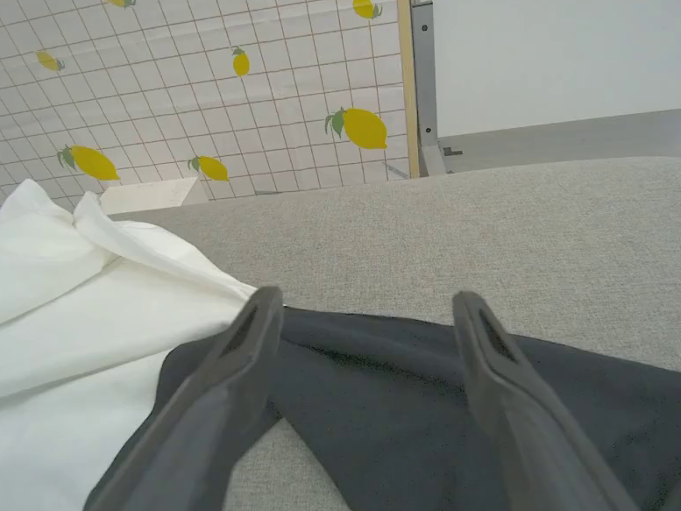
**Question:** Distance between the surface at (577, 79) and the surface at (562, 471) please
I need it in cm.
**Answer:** 107.9

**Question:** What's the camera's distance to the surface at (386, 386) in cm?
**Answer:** 22.0

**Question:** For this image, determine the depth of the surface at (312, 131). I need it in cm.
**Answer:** 85.5

